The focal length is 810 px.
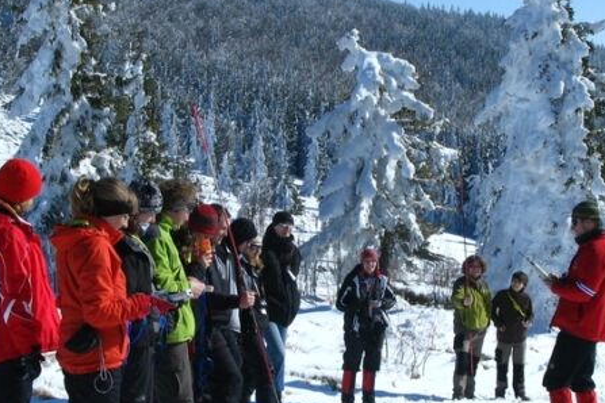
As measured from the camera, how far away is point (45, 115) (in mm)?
21530

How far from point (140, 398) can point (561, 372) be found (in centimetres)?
363

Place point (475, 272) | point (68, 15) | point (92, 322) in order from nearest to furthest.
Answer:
point (92, 322) → point (475, 272) → point (68, 15)

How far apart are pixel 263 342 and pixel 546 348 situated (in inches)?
576

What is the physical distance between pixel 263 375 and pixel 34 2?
52.4ft

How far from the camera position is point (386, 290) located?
32.3 feet

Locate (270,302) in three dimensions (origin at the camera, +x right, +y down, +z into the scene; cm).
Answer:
(-34, 106, 849)

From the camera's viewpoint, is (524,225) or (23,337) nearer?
(23,337)

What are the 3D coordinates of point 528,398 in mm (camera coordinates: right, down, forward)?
(3433, 2990, 12086)

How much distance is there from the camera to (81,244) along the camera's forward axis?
437 centimetres

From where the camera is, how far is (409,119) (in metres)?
28.5

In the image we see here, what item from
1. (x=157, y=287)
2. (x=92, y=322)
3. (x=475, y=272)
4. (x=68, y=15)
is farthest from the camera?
(x=68, y=15)

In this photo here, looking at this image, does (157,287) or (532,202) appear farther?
(532,202)

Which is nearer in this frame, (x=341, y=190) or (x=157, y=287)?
(x=157, y=287)

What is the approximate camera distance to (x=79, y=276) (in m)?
4.34

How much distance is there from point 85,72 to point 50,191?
328 cm

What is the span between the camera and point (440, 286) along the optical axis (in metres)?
36.7

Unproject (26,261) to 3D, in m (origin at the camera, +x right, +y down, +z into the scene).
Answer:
(-1.53, 0.34, 4.58)

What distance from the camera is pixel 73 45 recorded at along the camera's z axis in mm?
21282

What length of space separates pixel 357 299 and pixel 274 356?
1627 millimetres

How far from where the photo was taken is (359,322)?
9.72m

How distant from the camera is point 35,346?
15.1 feet

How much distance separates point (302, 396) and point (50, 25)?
47.8 feet
